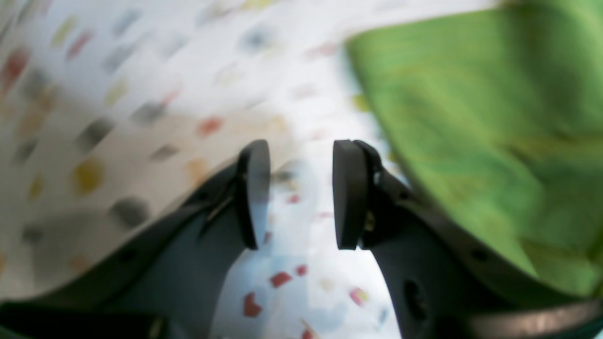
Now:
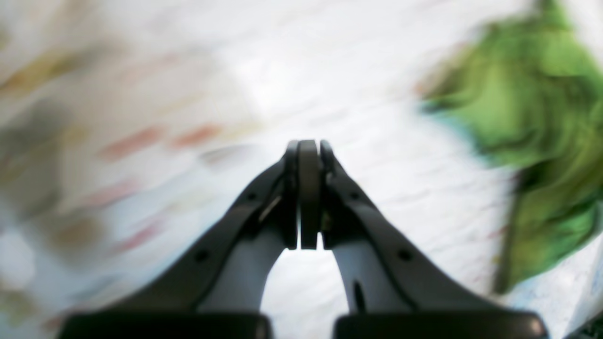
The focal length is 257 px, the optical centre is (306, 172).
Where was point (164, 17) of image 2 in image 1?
out of view
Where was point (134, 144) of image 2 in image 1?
[319, 52]
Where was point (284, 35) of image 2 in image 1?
out of view
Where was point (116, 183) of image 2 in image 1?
[308, 82]
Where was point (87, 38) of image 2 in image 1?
out of view
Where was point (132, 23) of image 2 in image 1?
out of view
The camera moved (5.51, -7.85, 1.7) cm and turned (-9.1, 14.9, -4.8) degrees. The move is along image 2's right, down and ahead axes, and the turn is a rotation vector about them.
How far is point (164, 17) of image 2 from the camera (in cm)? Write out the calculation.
Match in image 1: out of view, so can't triangulate
Estimated depth ≈ 11.4 cm
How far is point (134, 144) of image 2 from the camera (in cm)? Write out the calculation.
Match in image 1: (319, 52)
Lens distortion: small
With the camera's turn undone = (319, 52) rotated by (9.1, -14.9, 4.8) degrees = (262, -6)
Disparity in y = -6 - 144 = -150 px
Pixels from centre = -6 - 172 = -178 px
Depth = (focal length · move down - pixels from centre · move ahead) / disparity = (257 · (-7.85) - (-178) · 1.7) / (-150) = (-2017.45 - (-302.6)) / (-150) = -1714.85 / (-150) = 11.4 cm
